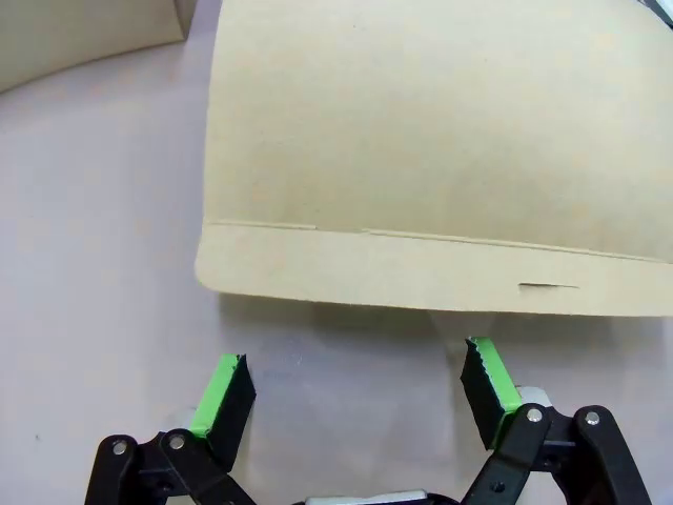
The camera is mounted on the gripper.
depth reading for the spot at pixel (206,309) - 151 millimeters
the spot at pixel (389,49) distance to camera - 111 millimeters
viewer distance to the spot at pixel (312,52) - 111 millimeters
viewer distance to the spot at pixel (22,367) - 132 millimeters
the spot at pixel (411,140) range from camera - 114 millimeters
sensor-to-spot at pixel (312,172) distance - 115 millimeters
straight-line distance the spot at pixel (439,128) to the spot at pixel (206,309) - 113 millimeters
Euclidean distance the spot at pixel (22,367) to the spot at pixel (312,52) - 187 millimeters
